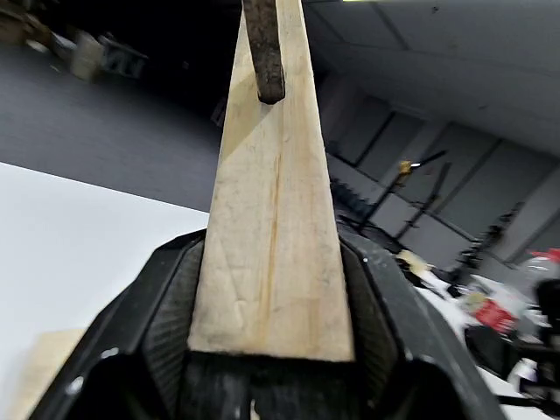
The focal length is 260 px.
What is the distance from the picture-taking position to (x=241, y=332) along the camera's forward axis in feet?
0.210

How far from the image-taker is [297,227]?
7.9 cm

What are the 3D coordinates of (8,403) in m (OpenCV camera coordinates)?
(-0.166, 0.109, 0.154)

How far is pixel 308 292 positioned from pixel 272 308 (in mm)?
10

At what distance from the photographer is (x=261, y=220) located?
0.264ft

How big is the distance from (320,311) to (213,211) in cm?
4.3

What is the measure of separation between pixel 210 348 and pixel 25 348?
0.699 feet

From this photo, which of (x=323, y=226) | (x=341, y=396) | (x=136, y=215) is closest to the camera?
(x=341, y=396)

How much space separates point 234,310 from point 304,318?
0.018 m

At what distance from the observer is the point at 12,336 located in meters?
0.186

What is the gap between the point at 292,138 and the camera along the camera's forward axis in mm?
96

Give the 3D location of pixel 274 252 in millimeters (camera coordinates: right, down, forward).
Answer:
(-2, 8, 75)

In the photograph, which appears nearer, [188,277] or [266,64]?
[188,277]

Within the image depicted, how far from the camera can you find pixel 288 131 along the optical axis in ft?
0.320

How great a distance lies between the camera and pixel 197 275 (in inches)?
2.80

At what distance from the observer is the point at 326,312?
6.6 cm

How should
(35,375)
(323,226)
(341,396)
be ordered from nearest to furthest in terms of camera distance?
1. (341,396)
2. (323,226)
3. (35,375)

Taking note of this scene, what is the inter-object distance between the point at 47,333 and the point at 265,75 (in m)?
0.243

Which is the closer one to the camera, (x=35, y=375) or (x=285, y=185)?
(x=285, y=185)

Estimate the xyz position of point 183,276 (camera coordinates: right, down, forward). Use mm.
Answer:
(-24, 13, 64)

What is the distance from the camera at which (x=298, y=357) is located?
62 millimetres

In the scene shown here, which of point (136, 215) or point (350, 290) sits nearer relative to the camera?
point (350, 290)
